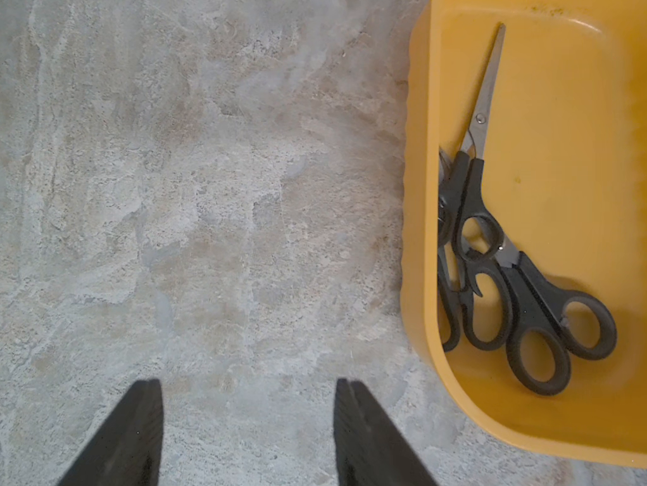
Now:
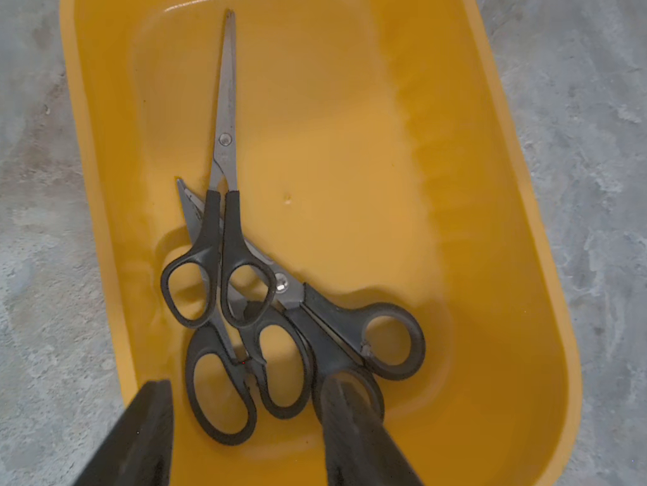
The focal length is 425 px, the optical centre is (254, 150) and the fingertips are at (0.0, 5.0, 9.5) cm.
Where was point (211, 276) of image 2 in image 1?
[447, 218]
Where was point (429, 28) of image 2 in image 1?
out of view
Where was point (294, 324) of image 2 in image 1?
[507, 279]
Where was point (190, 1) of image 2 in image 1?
[477, 7]
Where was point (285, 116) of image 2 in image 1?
[529, 117]
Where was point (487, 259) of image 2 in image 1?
out of view
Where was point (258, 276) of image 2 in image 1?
[483, 232]
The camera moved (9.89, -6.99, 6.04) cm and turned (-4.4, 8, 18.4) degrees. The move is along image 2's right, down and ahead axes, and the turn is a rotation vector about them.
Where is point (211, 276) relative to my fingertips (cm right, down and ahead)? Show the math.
In image 1: (447, 218)
Lens distortion: small
With the camera's turn undone = (447, 218) rotated by (4.4, -8, -18.4) degrees = (385, 131)
Disparity in x = 385 - 211 = 174 px
Pixels from centre = 385 - 254 = 131 px
Depth = (focal length * move right - pixels from centre * move ahead) / disparity = (425 * 9.89 - 131 * 6.04) / 174 = (4203.25 - 791.24) / 174 = 3412.01 / 174 = 19.6 cm
Right of the camera ~ -1.9 cm
Down from the camera ~ 5.4 cm
Offset = (right, down, depth) - fingertips = (-1.9, 5.4, 19.6) - (0.0, 5.0, 9.5) = (-1.9, 0.4, 10.1) cm
Between the fingers? no
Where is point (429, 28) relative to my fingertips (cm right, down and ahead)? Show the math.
In image 1: out of view, so can't triangulate
Depth ~ 19.1 cm
Right of the camera ~ 7.9 cm
Down from the camera ~ -5.1 cm
Offset = (right, down, depth) - fingertips = (7.9, -5.1, 19.1) - (0.0, 5.0, 9.5) = (7.9, -10.1, 9.6) cm
Between the fingers? no
